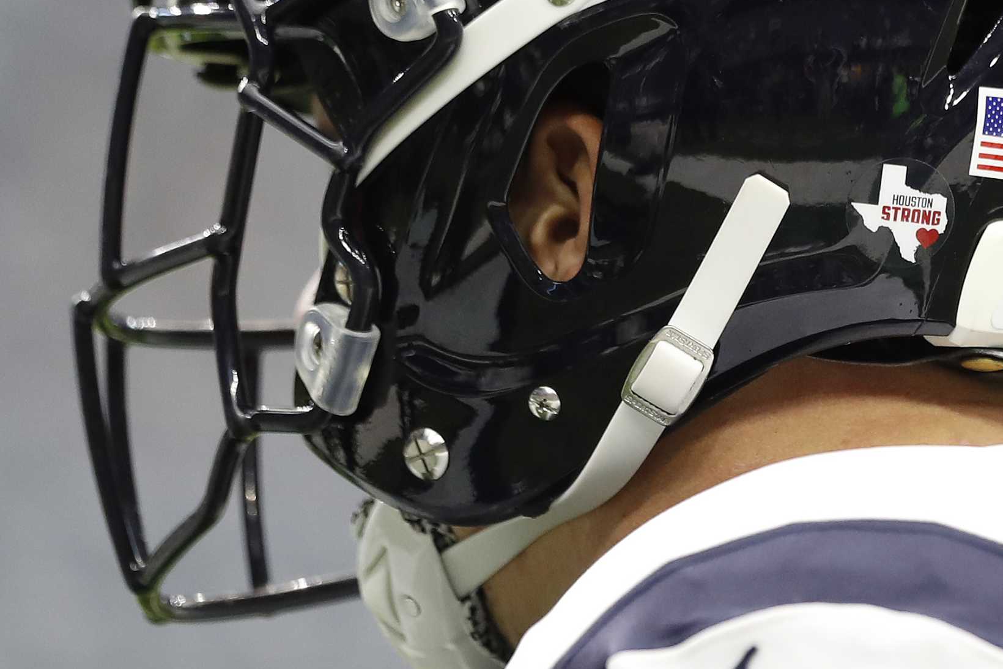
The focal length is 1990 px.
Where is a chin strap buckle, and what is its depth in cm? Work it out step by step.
Pixel: (668, 376)
Edges: (641, 413), (693, 338)
Span in pixels = √((693 − 641)² + (413 − 338)²) = 91 px
Actual span ≈ 2.8 cm
Depth = focal length × actual span ÷ span in pixels = 1990 × 2.8 ÷ 91 = 61.2 cm
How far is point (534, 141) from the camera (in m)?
0.647
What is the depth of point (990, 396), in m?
0.661
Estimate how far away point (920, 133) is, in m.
0.618
